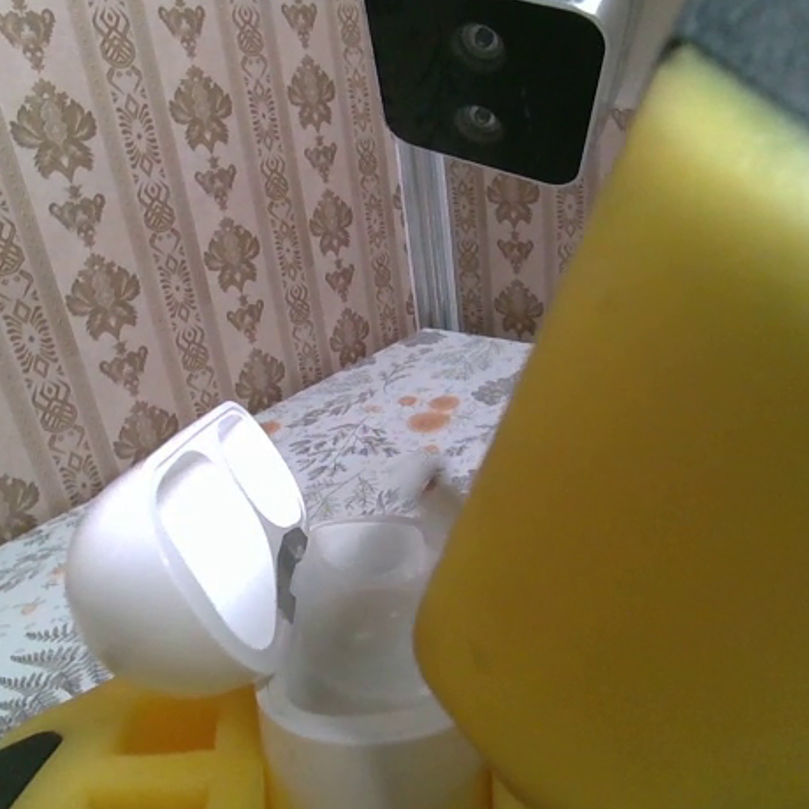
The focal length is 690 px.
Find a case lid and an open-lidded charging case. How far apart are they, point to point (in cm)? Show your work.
Case lid: at (176, 591), depth: about 5.3 cm
Open-lidded charging case: at (250, 618), depth: about 6.5 cm
Gap in the image plane: about 0.7 cm
Depth gap = 6.5 - 5.3 = 1.2 cm
Total distance = sqrt(gap in the image plane^2 + depth gap^2) = sqrt(0.7^2 + 1.2^2) = 1.4 cm
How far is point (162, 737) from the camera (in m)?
0.070
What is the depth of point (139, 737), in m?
0.068
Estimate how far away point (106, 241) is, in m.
0.578
